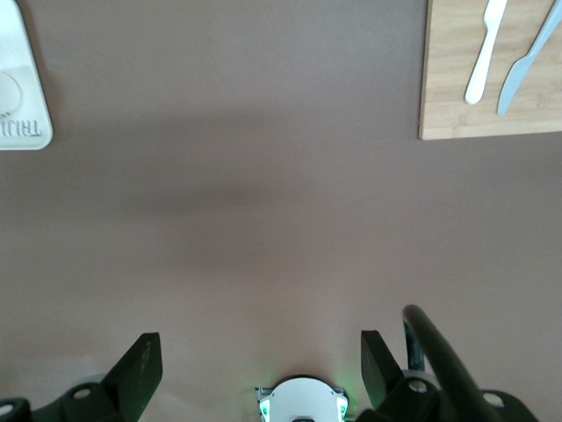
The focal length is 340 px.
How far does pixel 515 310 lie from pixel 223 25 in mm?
705

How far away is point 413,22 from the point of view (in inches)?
18.18

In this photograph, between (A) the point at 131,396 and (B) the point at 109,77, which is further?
(B) the point at 109,77

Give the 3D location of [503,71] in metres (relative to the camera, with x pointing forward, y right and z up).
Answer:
(0.475, 0.311, 0.198)

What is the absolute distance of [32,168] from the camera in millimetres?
548

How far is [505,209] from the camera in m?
0.56

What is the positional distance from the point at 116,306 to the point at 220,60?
48.8cm

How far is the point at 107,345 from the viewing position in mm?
685

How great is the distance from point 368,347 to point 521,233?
1.900ft

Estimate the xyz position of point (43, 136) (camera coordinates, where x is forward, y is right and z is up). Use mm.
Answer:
(525, -374, 118)

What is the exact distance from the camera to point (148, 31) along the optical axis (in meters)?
0.47

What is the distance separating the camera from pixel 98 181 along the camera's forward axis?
1.819 feet

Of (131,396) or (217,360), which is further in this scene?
(217,360)

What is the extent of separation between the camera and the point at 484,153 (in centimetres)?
52.6

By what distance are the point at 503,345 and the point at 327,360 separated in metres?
0.35

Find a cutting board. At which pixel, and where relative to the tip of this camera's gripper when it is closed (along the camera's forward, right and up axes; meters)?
[491,97], offset (0.322, 0.312, 0.226)

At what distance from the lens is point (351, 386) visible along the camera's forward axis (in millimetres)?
715

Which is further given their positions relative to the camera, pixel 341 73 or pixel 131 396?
pixel 341 73
